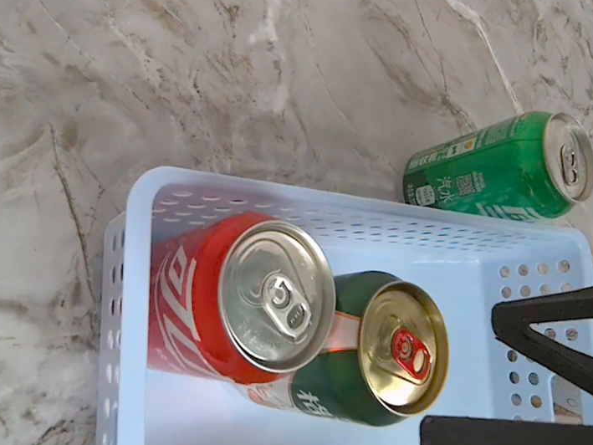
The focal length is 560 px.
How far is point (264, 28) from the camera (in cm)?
38.5
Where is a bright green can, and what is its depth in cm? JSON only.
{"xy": [516, 170], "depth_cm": 34.1}
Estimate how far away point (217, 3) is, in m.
0.367
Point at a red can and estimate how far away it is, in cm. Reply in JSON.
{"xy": [242, 281], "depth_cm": 21.2}
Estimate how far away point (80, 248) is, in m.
0.295
